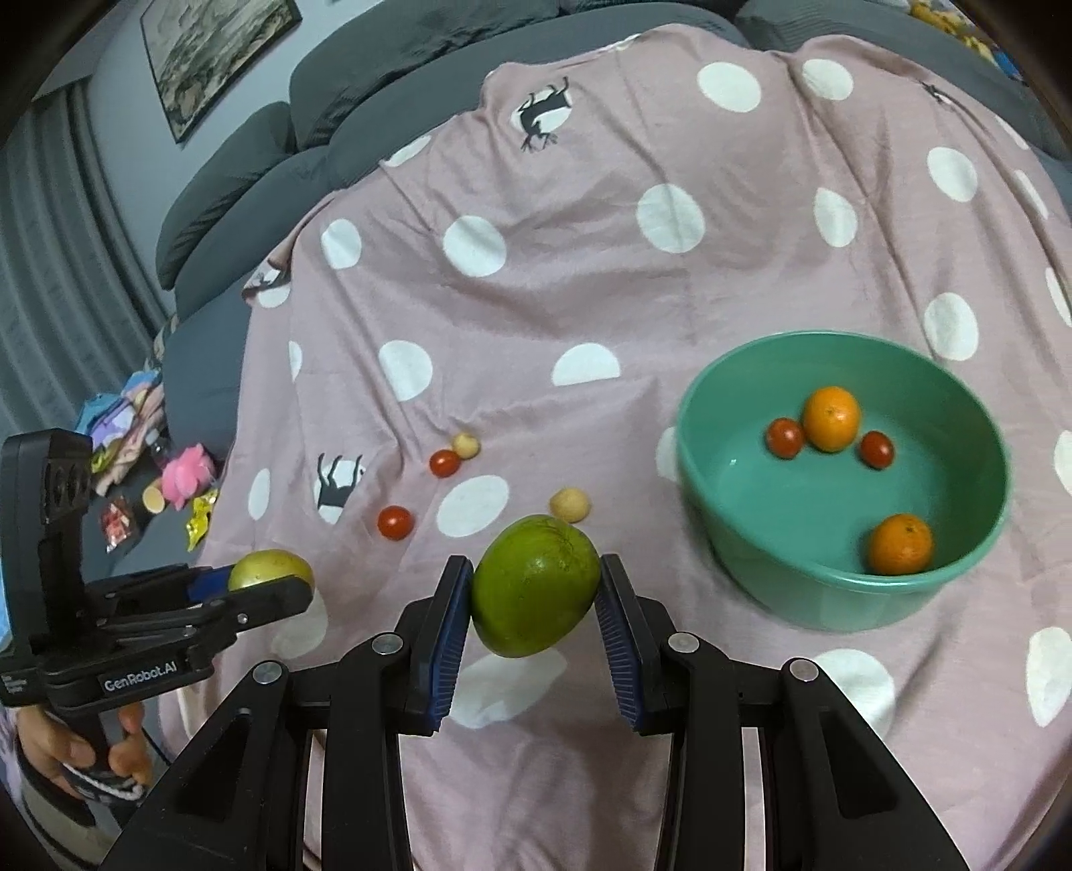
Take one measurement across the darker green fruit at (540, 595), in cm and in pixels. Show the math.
Real span ≈ 3.2 cm
Edge pixels: (486, 550), (576, 625)
Apparent span = sqrt((576 - 486)^2 + (625 - 550)^2) = 117 px
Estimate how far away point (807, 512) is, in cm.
22.3
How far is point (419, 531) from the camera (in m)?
0.348
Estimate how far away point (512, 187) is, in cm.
35.1
